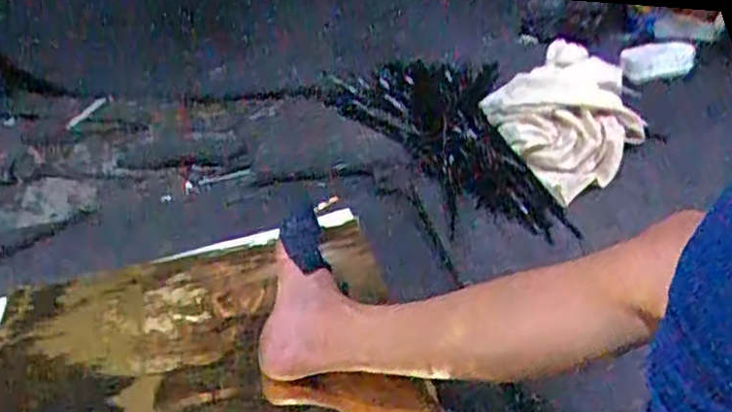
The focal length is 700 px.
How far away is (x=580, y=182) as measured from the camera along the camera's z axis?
1.041 m

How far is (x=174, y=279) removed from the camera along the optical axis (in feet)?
2.801

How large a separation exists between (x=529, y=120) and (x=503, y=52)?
0.263 m

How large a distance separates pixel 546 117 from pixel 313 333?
1.817 ft

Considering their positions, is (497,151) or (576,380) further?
(497,151)

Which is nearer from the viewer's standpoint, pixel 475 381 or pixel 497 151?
pixel 475 381

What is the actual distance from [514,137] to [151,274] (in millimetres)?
563

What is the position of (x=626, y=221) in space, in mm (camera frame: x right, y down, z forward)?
(383, 22, 1039)

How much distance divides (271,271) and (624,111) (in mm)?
608

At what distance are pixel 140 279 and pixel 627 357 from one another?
21.04 inches

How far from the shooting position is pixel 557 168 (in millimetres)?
1040

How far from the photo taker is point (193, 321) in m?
0.844

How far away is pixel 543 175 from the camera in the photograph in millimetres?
1034

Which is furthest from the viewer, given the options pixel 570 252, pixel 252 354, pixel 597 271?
pixel 570 252

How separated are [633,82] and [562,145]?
0.687 feet

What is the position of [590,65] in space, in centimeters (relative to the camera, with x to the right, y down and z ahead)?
(35.3, -22.1, 111.1)

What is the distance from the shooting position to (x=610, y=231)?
1.030 meters

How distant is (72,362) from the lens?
82.3cm

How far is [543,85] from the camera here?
112.3 cm

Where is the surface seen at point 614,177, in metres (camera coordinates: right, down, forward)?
(0.370, -0.043, 1.053)

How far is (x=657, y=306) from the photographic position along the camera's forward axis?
2.009 ft

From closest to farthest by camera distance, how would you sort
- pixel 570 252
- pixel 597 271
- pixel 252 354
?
pixel 597 271 < pixel 252 354 < pixel 570 252

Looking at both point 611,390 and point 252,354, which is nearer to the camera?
point 611,390
